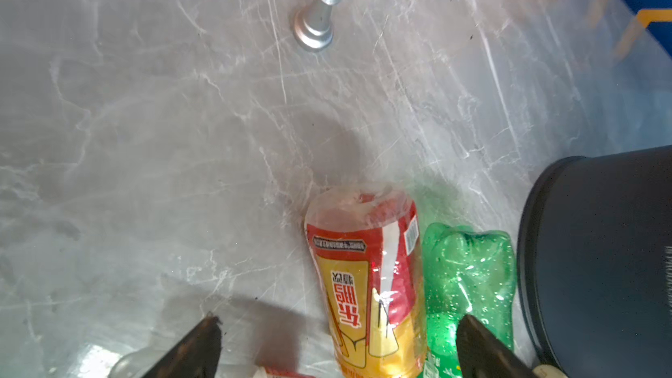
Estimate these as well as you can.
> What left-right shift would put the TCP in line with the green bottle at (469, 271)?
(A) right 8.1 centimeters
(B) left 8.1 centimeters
A
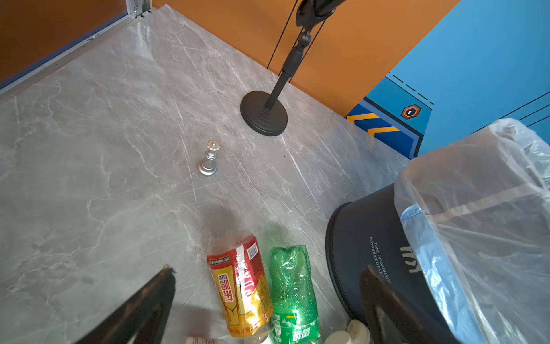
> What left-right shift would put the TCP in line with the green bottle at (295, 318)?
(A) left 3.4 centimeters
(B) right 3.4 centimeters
B
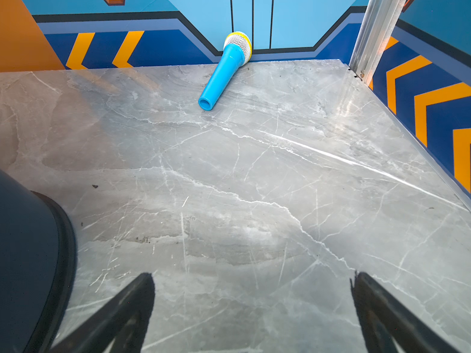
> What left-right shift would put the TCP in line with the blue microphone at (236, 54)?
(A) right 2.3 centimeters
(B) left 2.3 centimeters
B
